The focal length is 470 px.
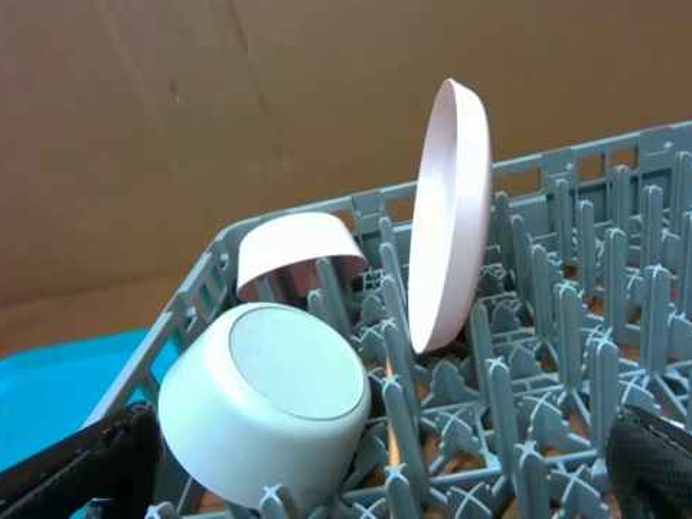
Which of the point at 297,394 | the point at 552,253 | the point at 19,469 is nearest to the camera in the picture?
the point at 19,469

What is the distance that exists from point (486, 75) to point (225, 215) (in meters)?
0.382

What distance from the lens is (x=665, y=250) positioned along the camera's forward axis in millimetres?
375

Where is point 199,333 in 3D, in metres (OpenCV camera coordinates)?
(-0.115, 0.059, 0.380)

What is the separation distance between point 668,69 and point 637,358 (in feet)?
1.290

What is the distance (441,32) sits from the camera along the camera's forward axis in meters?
0.523

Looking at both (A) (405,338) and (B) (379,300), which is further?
(B) (379,300)

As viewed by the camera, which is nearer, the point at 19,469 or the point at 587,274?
the point at 19,469

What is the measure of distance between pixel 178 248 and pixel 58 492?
646 millimetres

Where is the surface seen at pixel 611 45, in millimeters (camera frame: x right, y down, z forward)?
(305, -246, 509)

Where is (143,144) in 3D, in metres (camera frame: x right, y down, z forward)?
(-0.258, -0.147, 0.619)

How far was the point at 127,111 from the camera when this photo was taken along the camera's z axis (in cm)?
60.1

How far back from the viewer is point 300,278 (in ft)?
1.302

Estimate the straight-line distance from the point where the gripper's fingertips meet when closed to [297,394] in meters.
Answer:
0.154

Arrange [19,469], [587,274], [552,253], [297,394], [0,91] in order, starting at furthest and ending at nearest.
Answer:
[0,91] > [552,253] > [587,274] > [297,394] > [19,469]

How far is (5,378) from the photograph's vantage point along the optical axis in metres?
0.539

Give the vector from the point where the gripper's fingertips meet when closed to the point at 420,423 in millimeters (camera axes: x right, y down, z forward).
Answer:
(43, 75, 215)

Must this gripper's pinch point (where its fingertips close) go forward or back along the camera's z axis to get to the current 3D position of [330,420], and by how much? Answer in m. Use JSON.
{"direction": "forward", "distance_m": 0.144}

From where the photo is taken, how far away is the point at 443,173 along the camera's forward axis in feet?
1.195

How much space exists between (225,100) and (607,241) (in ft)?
1.516

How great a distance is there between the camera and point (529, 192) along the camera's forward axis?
469 millimetres

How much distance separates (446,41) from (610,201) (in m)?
0.257

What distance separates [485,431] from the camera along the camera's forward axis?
286mm

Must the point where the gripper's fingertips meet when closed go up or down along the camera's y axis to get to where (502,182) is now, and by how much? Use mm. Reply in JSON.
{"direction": "up", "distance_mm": 114}

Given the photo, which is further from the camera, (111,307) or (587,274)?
(111,307)

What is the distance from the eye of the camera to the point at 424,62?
1.771 feet

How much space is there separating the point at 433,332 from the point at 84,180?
0.578 m
